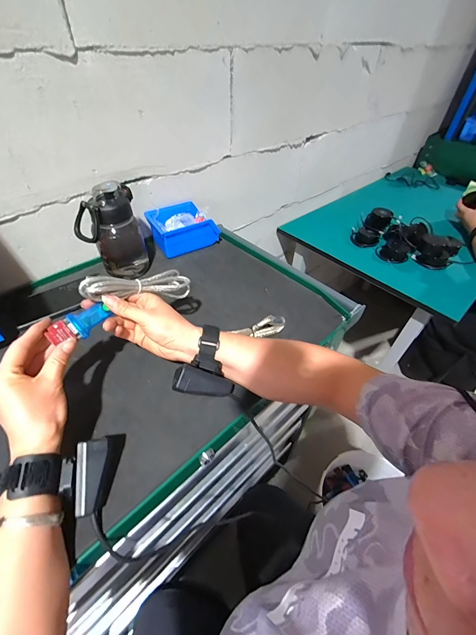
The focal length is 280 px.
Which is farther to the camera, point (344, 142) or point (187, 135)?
point (344, 142)

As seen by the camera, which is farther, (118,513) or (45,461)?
(118,513)

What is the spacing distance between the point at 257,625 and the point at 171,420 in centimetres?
21.0

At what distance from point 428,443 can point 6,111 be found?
683 mm

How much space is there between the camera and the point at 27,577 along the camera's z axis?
0.724ft

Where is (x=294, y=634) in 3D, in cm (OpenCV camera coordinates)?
(4.1, 22.8, 20.4)

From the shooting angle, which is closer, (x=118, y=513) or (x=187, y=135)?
(x=118, y=513)

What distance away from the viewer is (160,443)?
13.94 inches

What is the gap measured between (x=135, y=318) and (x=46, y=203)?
32.8cm

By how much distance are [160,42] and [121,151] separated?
0.191 meters

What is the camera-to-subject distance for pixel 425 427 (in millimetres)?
272

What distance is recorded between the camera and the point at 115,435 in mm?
359

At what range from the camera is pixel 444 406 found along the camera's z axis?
271 mm

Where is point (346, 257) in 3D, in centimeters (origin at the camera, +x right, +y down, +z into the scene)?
(33.4, -18.4, 86.7)

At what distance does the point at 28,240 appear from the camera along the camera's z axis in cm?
52.2

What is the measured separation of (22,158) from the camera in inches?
17.94

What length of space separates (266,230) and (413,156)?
99.6 cm

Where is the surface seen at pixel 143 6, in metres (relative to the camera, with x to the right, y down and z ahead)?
(-0.152, -0.501, 0.455)

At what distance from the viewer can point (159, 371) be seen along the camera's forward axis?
0.426 meters

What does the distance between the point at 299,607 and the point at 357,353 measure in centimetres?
141.4

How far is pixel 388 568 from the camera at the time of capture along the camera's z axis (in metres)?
0.195

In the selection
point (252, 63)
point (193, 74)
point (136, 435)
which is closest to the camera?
point (136, 435)

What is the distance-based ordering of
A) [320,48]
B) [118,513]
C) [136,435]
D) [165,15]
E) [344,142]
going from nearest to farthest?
[118,513] → [136,435] → [165,15] → [320,48] → [344,142]
